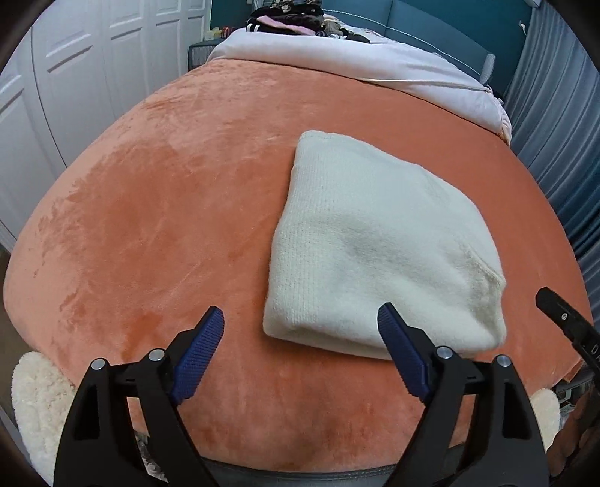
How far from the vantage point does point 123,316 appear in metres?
0.17

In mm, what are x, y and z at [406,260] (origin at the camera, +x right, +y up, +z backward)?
(93, -13, -186)

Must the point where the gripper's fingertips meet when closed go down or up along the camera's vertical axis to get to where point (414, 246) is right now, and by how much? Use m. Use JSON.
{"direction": "up", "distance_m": 0.034}

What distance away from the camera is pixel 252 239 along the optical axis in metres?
0.25

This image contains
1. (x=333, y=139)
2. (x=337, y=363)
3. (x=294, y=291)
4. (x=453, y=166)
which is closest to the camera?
(x=294, y=291)

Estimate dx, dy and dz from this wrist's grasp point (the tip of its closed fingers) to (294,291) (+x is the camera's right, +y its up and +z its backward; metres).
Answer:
(-0.003, 0.004, -0.024)

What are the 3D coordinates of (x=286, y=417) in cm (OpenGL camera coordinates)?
(-1.1, -14.4, -15.5)

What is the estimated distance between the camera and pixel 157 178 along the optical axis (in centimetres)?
27.3

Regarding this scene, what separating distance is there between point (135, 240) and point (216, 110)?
1.111 feet

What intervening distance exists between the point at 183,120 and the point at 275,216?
0.31 metres

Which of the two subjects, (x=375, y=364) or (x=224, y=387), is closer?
(x=224, y=387)

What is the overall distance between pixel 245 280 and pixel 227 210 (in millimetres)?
94

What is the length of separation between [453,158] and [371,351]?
0.57 metres

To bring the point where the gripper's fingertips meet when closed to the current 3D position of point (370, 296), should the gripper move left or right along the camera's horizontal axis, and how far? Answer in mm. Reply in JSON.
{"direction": "right", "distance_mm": 56}

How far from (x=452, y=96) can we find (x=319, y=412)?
4.395 ft

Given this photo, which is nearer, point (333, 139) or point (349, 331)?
point (349, 331)

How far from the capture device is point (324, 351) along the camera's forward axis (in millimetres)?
191

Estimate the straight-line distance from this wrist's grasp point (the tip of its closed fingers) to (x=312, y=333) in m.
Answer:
0.04

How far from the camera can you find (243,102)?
444 mm

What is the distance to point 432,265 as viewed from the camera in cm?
19.0

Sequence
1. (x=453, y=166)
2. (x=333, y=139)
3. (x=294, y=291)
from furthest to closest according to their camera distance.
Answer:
(x=453, y=166), (x=333, y=139), (x=294, y=291)

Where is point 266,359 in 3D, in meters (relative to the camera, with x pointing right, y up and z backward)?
(-0.029, -0.097, -0.180)

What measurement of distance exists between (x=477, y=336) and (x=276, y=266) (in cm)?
20.6

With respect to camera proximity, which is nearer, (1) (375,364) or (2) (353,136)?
(1) (375,364)

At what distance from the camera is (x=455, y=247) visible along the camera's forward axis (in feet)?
0.68

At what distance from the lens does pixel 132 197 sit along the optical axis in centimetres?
24.8

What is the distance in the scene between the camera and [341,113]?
48.6 centimetres
